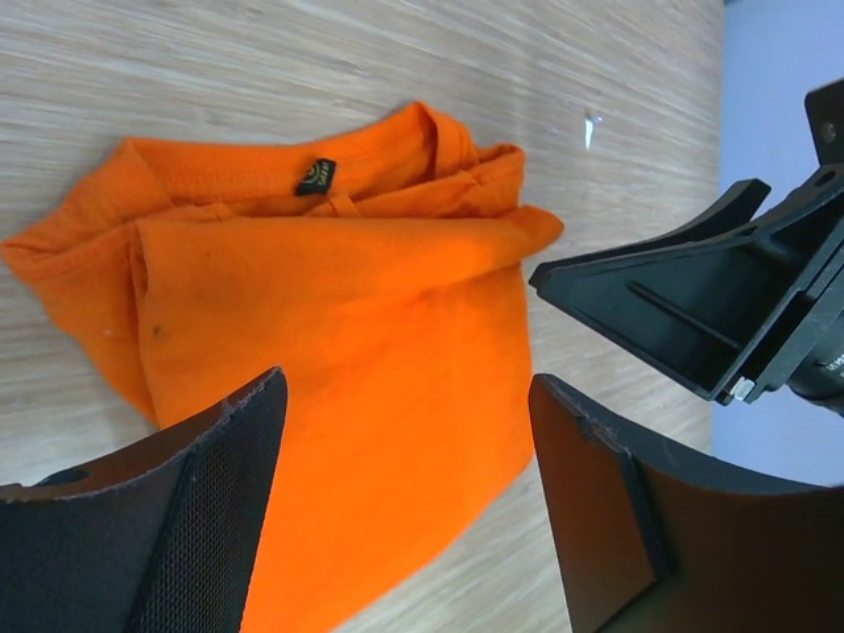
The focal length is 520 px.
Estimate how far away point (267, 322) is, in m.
0.188
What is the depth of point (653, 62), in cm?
46.9
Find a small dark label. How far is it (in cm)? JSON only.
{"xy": [318, 178], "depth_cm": 22.8}
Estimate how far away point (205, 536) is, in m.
0.090
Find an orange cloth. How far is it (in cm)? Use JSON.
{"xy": [194, 276], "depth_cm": 16.5}
